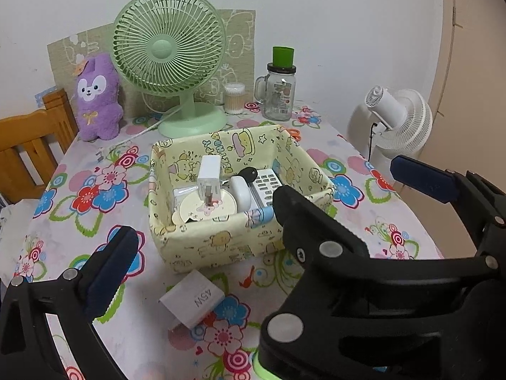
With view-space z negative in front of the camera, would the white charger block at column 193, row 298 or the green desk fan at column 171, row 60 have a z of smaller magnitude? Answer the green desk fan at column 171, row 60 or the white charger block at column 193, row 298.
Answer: The white charger block.
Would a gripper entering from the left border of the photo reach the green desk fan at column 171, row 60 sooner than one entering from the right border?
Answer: Yes.
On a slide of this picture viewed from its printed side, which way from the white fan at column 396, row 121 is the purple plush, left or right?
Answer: Left.
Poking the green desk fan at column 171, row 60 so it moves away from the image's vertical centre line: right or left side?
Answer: Right.
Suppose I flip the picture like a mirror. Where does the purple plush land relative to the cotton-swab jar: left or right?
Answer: Right.
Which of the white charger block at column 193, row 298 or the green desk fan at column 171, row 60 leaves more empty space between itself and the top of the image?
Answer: The white charger block.
